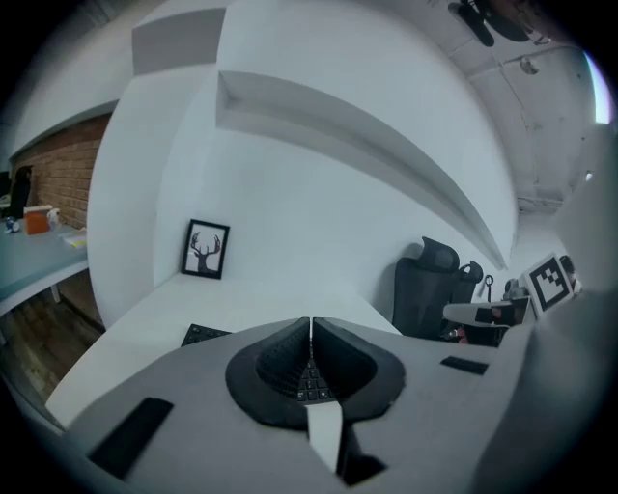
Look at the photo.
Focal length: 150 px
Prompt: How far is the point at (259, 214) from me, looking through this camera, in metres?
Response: Maybe 0.522 meters.

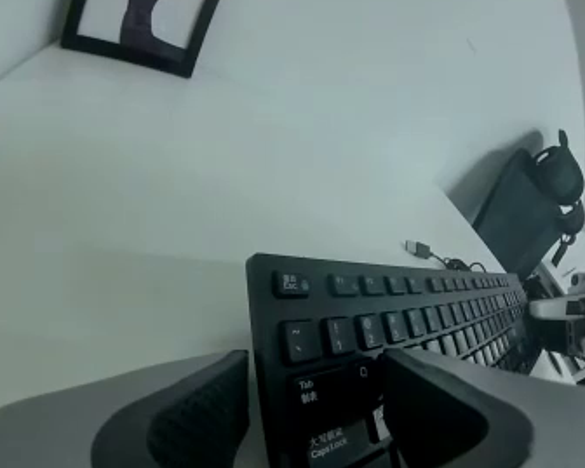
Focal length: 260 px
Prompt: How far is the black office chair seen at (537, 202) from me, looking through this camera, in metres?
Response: Maybe 0.686 meters.

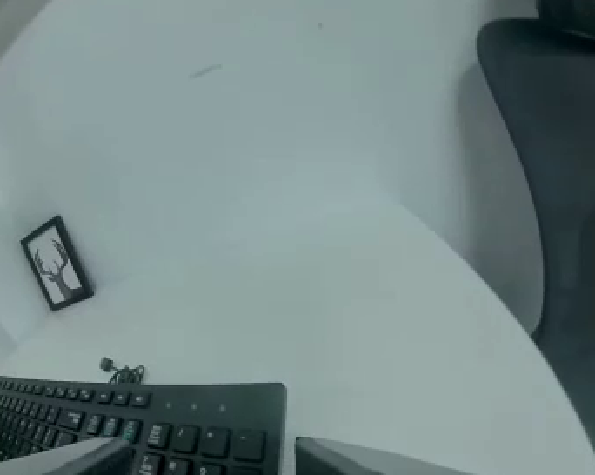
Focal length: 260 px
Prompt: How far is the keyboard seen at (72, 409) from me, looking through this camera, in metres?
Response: Maybe 0.092 meters.

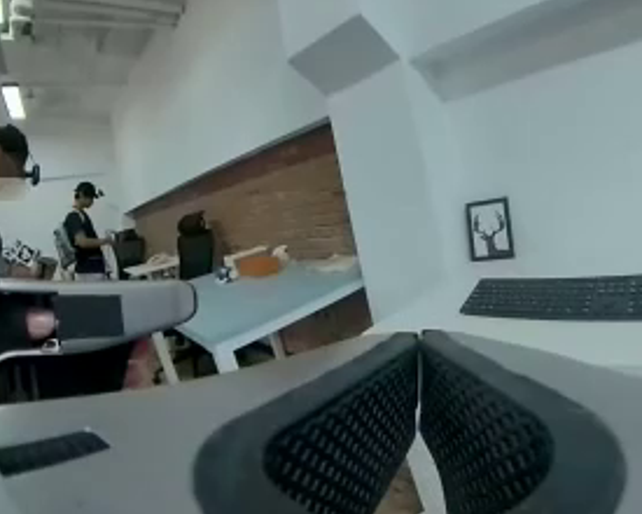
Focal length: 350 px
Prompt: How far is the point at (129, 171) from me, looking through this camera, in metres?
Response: Maybe 4.533 meters.

